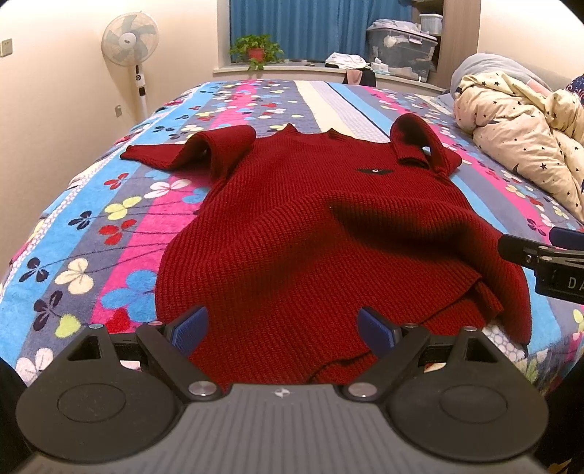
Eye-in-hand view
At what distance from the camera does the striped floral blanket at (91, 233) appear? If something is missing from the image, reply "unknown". It's about 34.1 cm away.
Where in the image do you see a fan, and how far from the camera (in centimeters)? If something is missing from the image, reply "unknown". (131, 40), 124.5 cm
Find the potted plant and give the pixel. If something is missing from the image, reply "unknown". (256, 51)
